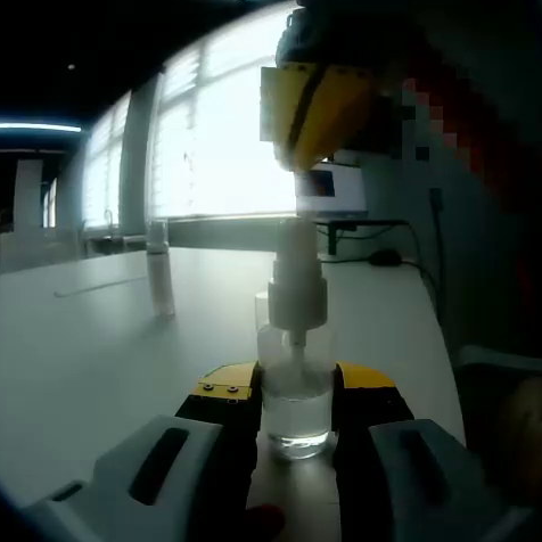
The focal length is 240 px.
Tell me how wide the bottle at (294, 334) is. Close to 1.2 inches.
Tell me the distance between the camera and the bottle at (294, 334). Its depth is about 3.4 inches.
